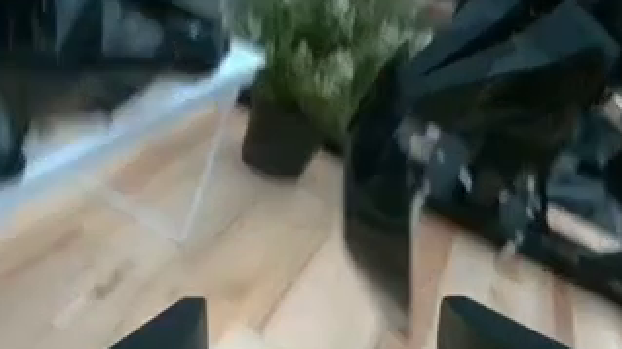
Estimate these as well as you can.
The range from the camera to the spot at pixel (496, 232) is 70 centimeters.
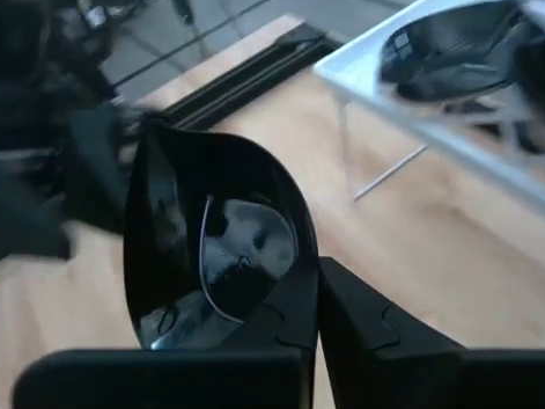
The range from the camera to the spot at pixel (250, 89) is 53 centimeters.
